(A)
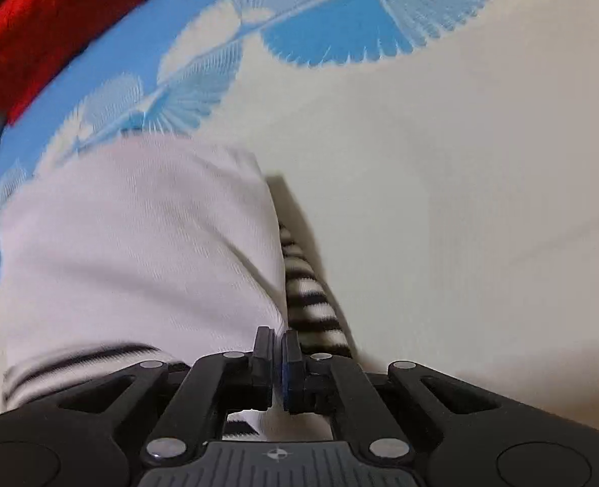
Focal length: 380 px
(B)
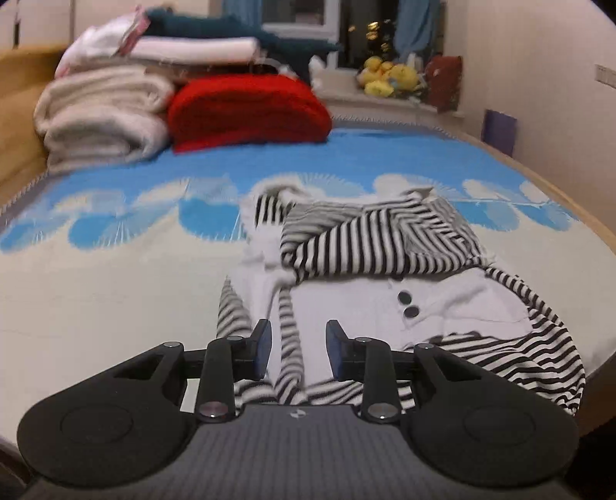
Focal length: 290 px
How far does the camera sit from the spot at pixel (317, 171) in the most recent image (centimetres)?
Measured from the camera, the spot at pixel (317, 171) in the most recent image is 75.6 centimeters away.
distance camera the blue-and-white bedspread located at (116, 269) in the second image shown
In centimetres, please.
The depth of the blue-and-white bedspread located at (116, 269) in the second image shown is 39.9 centimeters.
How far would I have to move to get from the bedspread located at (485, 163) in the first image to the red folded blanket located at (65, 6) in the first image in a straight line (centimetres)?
Going straight from the bedspread located at (485, 163) in the first image to the red folded blanket located at (65, 6) in the first image covers 86.4 centimeters.
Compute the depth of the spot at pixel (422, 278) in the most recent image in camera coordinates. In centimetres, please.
The spot at pixel (422, 278) in the most recent image is at a depth of 38.8 centimeters.
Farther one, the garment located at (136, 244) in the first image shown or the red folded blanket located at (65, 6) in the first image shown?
Between the garment located at (136, 244) in the first image shown and the red folded blanket located at (65, 6) in the first image shown, the one lying at greater depth is the red folded blanket.
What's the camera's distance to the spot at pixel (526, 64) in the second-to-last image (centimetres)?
The spot at pixel (526, 64) in the second-to-last image is at a depth of 21.9 centimeters.
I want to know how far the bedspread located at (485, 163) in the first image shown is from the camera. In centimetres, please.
The camera sees the bedspread located at (485, 163) in the first image shown at a depth of 20.8 centimeters.
